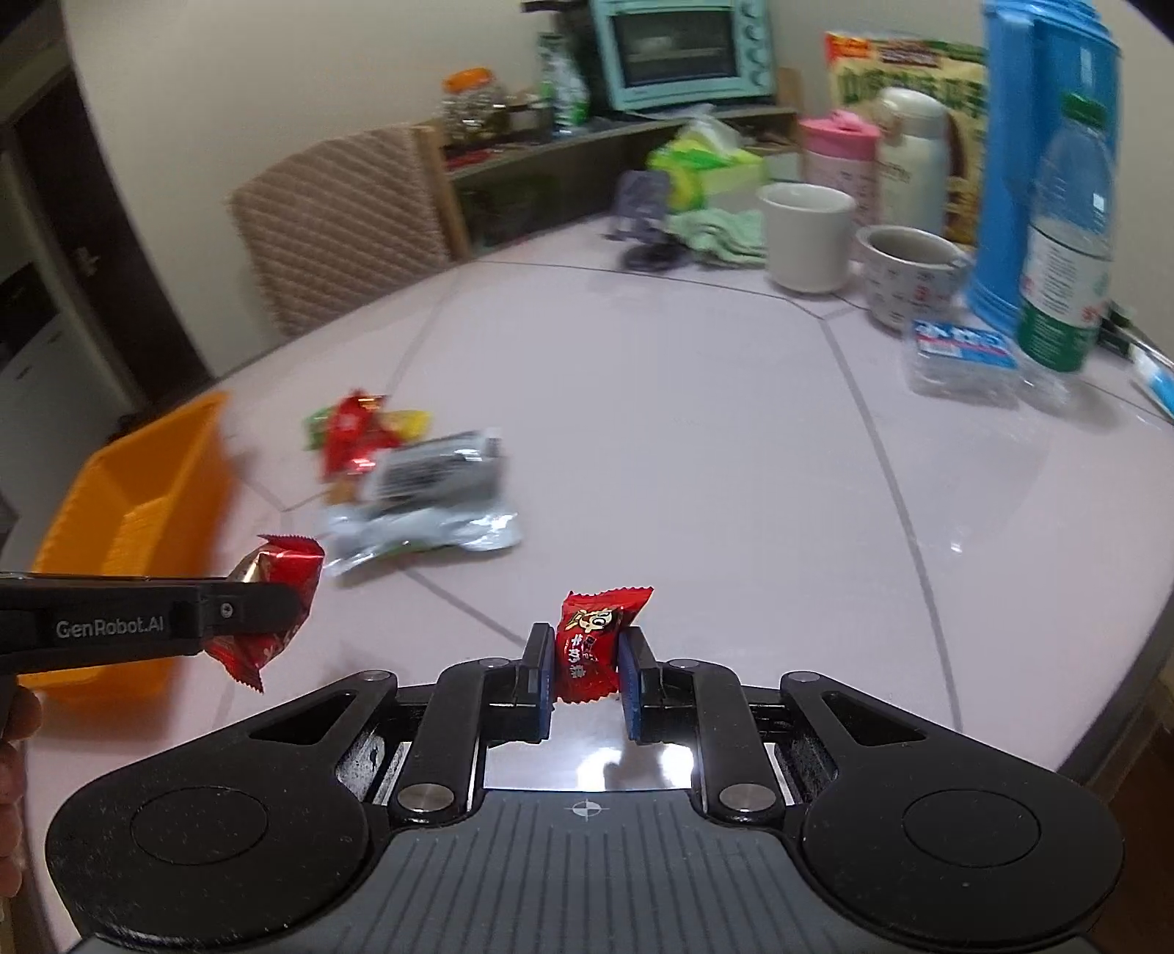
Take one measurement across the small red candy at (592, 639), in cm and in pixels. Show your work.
Real size ≈ 3.3 cm
Opposite edges: (571, 703), (610, 590)
Size in pixels = √((610 - 571)² + (703 - 590)²) = 120 px
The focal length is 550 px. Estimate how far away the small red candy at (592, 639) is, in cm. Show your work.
Distance = focal length · real size / size in pixels = 550 · 3.3 / 120 = 15.1 cm
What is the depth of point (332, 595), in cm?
30.2
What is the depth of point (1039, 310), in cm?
25.4
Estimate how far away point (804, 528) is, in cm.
27.4
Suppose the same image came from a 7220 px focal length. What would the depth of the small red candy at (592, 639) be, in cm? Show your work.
Distance = focal length · real size / size in pixels = 7220 · 3.3 / 120 = 198.6 cm
